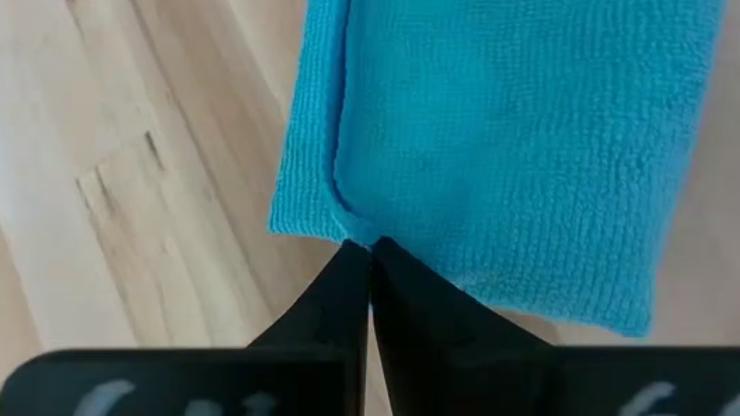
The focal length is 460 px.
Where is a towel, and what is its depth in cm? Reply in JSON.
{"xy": [510, 37], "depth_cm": 12.1}
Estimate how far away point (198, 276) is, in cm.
15.7
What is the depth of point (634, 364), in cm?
3.5
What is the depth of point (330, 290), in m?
0.08
